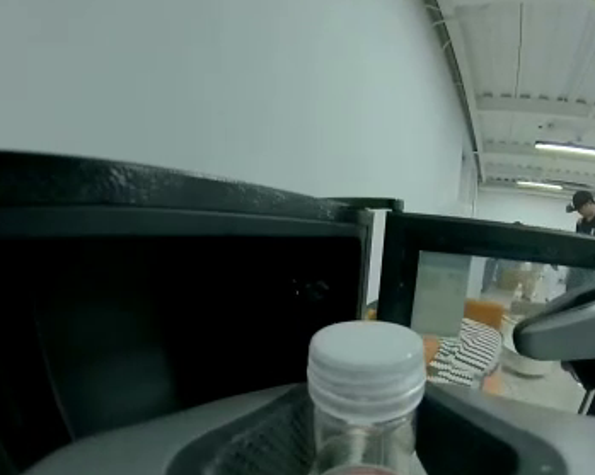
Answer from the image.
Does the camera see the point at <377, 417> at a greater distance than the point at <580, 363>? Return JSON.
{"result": false}
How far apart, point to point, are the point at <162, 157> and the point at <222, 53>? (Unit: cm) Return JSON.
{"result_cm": 26}
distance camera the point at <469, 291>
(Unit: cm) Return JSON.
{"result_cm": 27}
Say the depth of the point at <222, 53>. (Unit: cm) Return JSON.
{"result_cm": 51}
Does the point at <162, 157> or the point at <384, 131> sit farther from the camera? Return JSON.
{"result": "point at <384, 131>"}
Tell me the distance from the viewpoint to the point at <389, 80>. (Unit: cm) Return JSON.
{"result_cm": 113}
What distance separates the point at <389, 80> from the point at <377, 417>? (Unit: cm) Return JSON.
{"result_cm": 142}
